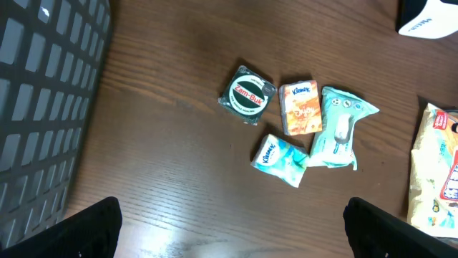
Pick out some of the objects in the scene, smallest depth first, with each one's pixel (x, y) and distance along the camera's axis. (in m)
1. gray plastic basket: [52, 53], 0.180 m
2. light teal wipes pack: [275, 156], 0.322 m
3. Zam-Buk green tin: [247, 95], 0.324 m
4. yellow snack bag: [300, 109], 0.329 m
5. light teal wipes pack: [331, 147], 0.329 m
6. black and white device: [418, 18], 0.339 m
7. yellow snack bag: [433, 196], 0.368 m

